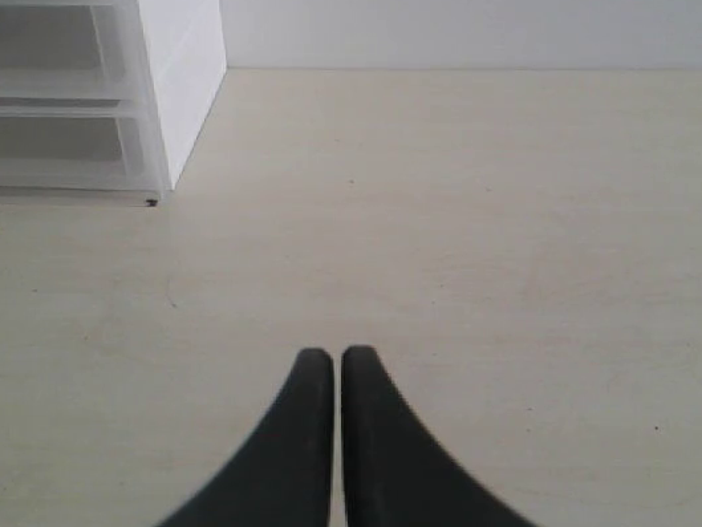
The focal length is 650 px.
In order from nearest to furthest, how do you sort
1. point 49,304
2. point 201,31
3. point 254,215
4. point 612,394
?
point 612,394, point 49,304, point 254,215, point 201,31

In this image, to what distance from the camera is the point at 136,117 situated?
17.22 inches

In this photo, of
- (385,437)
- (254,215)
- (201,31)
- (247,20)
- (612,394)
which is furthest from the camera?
(247,20)

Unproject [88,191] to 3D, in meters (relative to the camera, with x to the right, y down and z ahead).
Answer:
(-0.193, -0.053, 0.478)

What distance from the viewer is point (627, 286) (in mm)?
401

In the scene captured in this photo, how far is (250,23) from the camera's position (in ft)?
2.063

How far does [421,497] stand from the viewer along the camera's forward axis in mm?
73

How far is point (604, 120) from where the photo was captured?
0.570 metres

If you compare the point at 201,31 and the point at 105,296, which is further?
the point at 201,31

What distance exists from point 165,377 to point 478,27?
0.456 metres

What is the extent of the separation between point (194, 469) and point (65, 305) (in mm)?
143

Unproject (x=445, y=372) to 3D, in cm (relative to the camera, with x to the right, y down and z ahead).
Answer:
(4.9, 5.7, 34.7)

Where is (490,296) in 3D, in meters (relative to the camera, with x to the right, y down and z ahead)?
(0.083, 0.019, 0.392)

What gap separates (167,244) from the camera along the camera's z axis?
431 mm

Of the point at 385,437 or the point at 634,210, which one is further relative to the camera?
the point at 634,210

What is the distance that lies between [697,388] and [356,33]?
1.452ft

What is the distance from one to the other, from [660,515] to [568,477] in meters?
0.038

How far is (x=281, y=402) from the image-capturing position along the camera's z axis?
0.313ft

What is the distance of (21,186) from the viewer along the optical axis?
1.570ft

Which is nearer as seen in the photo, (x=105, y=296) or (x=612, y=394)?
(x=612, y=394)

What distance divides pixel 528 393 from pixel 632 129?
321 millimetres

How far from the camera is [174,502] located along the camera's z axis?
29.1cm

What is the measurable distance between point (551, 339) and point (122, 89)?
310mm
